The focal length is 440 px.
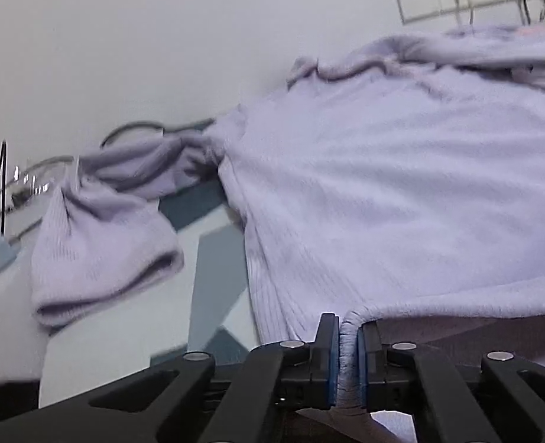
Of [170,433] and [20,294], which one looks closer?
[170,433]

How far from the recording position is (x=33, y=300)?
1.014ft

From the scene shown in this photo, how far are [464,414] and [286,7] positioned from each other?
0.738 m

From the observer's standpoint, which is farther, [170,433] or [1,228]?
[1,228]

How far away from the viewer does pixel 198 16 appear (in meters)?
0.673

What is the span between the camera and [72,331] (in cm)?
31.0

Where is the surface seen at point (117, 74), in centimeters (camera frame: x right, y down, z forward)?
(-27.1, -24.5, 69.0)

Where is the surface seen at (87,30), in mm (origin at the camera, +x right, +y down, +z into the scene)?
(-325, -316, 649)

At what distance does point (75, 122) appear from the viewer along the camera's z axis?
0.710m

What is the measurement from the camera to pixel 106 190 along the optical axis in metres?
0.461

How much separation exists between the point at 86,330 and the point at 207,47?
1.768ft

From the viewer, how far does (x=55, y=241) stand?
401 mm

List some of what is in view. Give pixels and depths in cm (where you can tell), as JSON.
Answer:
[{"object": "lilac fleece robe", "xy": [440, 184]}, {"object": "ironing board", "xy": [212, 285], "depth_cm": 32.1}]

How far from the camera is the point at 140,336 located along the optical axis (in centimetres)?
29.2

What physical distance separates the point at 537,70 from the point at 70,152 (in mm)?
733

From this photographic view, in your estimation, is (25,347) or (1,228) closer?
(25,347)

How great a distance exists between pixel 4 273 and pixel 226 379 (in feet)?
1.500

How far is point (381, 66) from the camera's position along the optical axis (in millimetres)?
594
